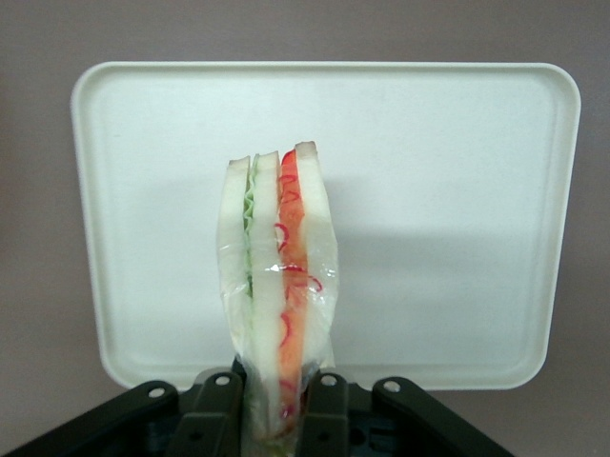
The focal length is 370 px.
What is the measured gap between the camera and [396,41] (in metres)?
0.28

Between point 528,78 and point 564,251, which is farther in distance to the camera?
point 564,251

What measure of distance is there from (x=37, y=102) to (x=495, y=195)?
0.37m

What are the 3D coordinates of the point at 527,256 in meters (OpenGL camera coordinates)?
(0.184, -0.019, -0.307)

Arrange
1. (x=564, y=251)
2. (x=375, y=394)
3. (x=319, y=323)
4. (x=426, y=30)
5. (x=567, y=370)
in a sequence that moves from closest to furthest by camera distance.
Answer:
(x=375, y=394) < (x=319, y=323) < (x=426, y=30) < (x=564, y=251) < (x=567, y=370)

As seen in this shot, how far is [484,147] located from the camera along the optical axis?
290mm

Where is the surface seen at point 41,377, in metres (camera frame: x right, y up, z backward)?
(-0.238, -0.129, -0.329)

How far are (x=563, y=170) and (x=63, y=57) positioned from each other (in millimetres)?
399

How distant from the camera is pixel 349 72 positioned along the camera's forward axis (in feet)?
0.92

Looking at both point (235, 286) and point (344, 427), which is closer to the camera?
point (344, 427)

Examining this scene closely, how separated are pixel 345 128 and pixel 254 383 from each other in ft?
0.69

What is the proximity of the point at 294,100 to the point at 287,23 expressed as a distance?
5.6 cm

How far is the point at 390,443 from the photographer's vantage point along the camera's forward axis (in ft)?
0.34

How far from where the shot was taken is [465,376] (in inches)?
12.86

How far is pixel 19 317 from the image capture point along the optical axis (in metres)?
0.32

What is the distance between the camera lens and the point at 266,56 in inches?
10.96

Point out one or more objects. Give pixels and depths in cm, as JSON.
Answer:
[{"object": "sandwich", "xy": [276, 286], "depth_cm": 14.5}, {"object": "tray", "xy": [449, 189], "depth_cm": 29.6}]

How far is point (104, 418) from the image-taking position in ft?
0.32
